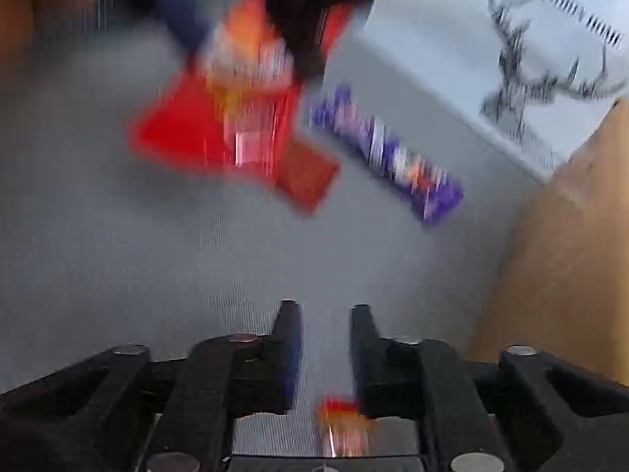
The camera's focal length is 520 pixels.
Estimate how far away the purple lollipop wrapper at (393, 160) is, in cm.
38.1
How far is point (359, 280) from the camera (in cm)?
30.1
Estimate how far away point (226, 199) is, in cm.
30.1
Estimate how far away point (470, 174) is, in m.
0.423
